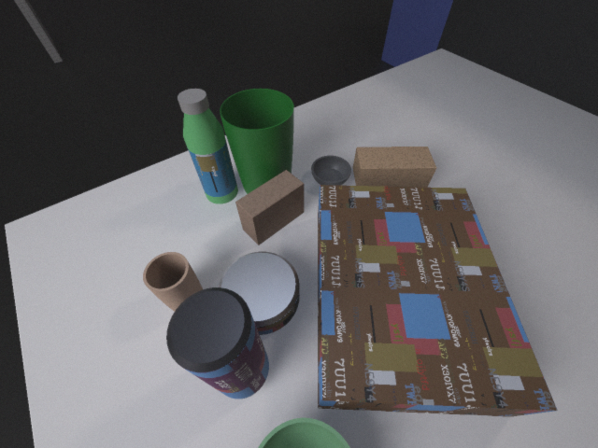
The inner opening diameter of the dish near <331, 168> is 52 mm.
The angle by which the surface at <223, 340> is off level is 0°.
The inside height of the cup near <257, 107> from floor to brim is 115 mm.
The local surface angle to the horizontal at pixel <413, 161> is 0°.
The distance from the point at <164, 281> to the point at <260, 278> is 106 mm.
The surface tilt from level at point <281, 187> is 0°.
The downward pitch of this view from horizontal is 53°.
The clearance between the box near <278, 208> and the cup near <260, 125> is 7 mm.
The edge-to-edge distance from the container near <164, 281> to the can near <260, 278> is 23 mm.
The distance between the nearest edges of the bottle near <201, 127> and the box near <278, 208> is 54 mm.
